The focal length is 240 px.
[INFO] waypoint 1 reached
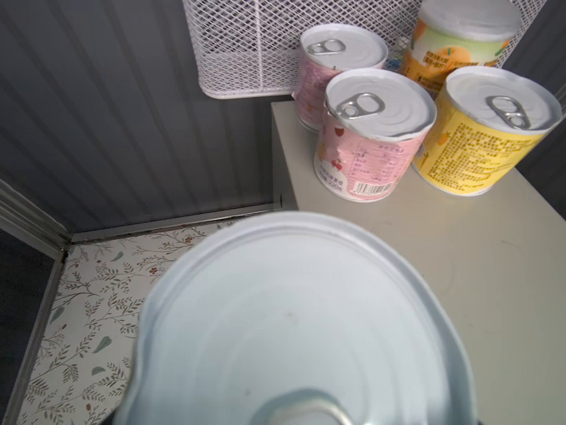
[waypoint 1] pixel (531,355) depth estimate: 0.137 m
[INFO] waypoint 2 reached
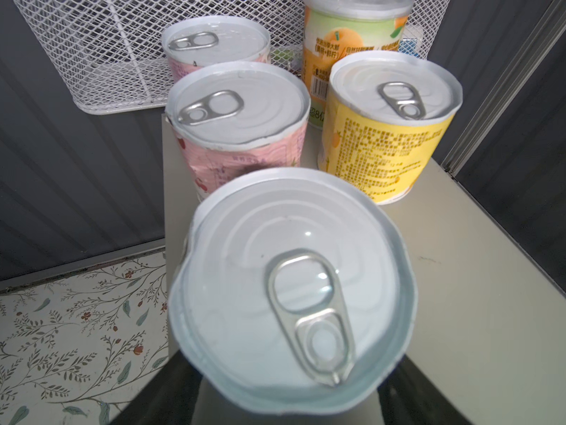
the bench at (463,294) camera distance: 0.131 m
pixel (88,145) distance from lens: 0.372 m
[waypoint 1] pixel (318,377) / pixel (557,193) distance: 0.864 m
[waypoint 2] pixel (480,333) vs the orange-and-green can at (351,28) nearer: pixel (480,333)
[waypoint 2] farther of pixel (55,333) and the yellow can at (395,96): pixel (55,333)
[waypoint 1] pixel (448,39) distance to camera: 0.181 m
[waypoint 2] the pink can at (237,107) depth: 0.125 m
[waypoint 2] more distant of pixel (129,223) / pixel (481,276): pixel (129,223)
